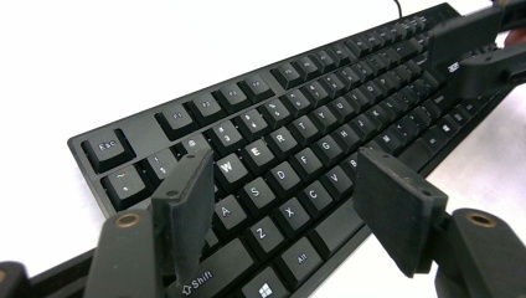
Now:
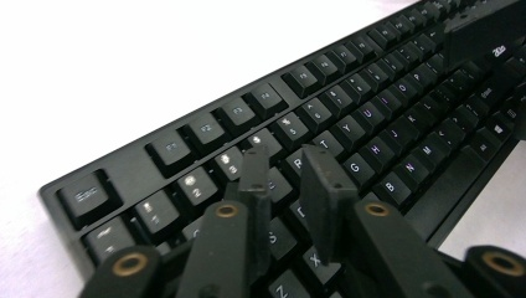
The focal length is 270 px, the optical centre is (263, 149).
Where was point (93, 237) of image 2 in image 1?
[111, 179]
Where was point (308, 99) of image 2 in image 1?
[291, 90]
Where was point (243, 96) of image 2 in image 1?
[238, 83]
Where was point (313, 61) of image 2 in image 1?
[297, 61]
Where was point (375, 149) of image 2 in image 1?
[343, 133]
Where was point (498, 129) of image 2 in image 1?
[445, 128]
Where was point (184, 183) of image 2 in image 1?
[187, 144]
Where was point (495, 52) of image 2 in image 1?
[450, 69]
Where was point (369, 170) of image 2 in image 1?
[337, 149]
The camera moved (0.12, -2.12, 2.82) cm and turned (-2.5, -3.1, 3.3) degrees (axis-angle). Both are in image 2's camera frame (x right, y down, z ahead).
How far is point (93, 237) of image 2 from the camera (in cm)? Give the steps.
In image 1: (111, 179)
Lens distortion: small
Corrected for the turn = (111, 179) rotated by (2.5, 3.1, -3.3) degrees = (132, 174)
Disparity in y = 174 − 237 = -63 px
Pixels from centre = 174 − 149 = 25 px
Depth = (focal length × move down − pixels from centre × move ahead) ÷ disparity = (270 × (-2.12) − 25 × 2.82) ÷ (-63) = (-572.4 − 70.5) ÷ (-63) = -642.9 ÷ (-63) = 10.2 cm
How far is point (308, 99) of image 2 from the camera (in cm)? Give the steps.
In image 1: (291, 90)
Lens distortion: small
Corrected for the turn = (291, 90) rotated by (2.5, 3.1, -3.3) degrees = (302, 75)
Disparity in y = 75 − 99 = -24 px
Pixels from centre = 75 − 149 = -74 px
Depth = (focal length × move down − pixels from centre × move ahead) ÷ disparity = (270 × (-2.12) − (-74) × 2.82) ÷ (-24) = (-572.4 − (-208.68)) ÷ (-24) = -363.72 ÷ (-24) = 15.2 cm
